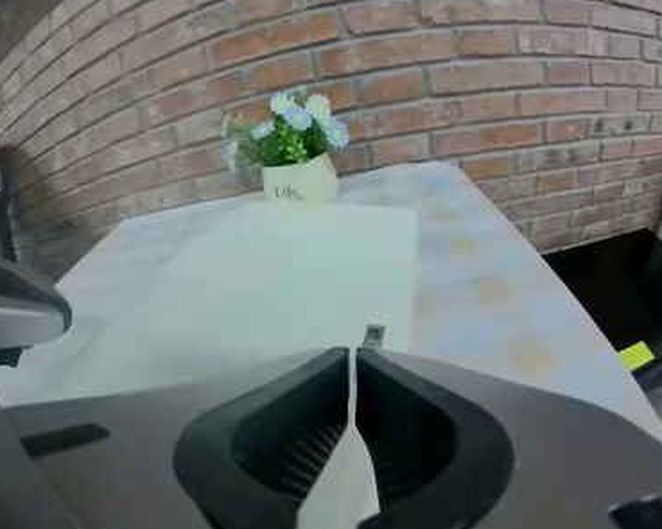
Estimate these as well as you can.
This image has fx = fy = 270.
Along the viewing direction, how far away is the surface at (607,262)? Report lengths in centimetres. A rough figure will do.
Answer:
52
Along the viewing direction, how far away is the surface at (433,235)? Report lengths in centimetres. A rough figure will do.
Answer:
31
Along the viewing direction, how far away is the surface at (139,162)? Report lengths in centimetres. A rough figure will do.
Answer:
50
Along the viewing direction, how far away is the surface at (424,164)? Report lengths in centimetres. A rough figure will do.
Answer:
46
